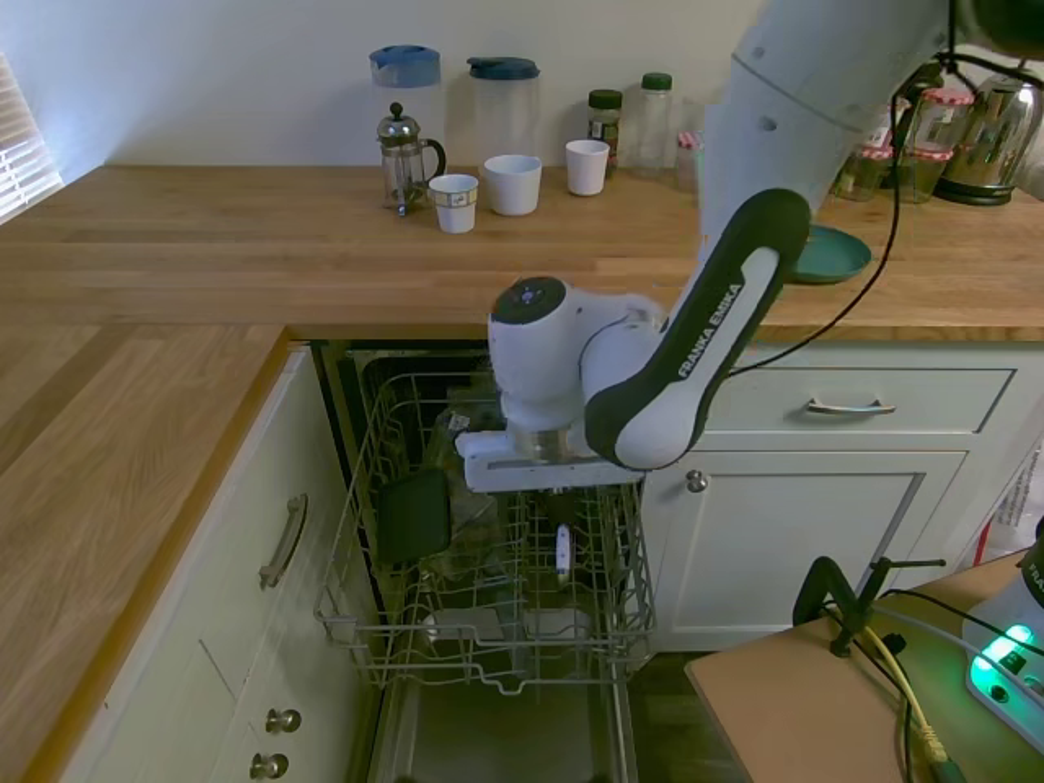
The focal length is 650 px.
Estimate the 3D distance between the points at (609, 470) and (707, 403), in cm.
20.6
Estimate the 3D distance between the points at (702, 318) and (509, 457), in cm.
29.2
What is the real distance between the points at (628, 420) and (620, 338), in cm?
8.5
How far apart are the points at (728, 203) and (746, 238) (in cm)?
3.0
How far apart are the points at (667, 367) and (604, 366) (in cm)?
7.2
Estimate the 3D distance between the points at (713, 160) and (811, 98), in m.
0.07
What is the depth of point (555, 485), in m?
0.72
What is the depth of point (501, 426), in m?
0.68
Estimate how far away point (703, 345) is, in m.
0.48
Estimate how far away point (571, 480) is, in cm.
71.4
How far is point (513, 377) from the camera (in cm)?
58.8
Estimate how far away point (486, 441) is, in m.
0.69
